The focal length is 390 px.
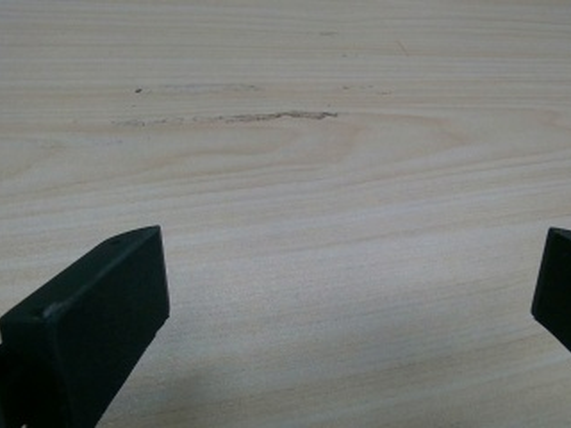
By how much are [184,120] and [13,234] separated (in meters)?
0.08

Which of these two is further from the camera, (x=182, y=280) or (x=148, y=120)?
(x=148, y=120)

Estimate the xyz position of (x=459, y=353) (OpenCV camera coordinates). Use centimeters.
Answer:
(5.4, 4.4, 11.6)

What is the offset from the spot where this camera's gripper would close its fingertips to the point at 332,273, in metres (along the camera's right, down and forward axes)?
(-0.002, 0.013, 0.020)

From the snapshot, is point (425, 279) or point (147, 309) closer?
point (147, 309)

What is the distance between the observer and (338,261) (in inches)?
5.33

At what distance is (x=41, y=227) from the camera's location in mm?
137

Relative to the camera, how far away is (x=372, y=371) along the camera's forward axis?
0.11 m

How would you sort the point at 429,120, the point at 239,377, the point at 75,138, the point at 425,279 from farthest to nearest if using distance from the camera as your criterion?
the point at 429,120 → the point at 75,138 → the point at 425,279 → the point at 239,377

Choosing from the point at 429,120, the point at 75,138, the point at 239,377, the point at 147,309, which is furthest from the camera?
the point at 429,120

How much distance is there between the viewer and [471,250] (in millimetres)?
142

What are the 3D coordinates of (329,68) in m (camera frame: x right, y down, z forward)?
(0.025, -0.081, 0.214)

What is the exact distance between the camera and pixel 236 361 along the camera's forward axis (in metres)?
0.11

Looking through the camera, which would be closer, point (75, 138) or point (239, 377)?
point (239, 377)

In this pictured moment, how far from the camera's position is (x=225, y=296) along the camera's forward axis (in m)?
0.12

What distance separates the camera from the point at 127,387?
0.350 ft

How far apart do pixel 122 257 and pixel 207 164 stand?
0.301ft

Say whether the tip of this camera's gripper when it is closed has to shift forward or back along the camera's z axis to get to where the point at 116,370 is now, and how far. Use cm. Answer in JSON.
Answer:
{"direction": "back", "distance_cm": 4.1}

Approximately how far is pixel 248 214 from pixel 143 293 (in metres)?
0.07

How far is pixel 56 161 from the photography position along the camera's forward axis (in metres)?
0.16

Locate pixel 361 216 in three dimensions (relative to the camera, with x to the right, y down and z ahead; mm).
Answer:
(30, 1, 149)

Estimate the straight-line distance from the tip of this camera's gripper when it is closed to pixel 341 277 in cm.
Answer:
2.4

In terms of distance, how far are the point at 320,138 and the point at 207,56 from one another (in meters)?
0.08

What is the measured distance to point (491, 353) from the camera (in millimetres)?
117

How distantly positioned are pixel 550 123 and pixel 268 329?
0.19m

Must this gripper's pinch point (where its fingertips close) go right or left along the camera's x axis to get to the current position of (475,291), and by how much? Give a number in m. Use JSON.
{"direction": "right", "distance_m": 0.048}
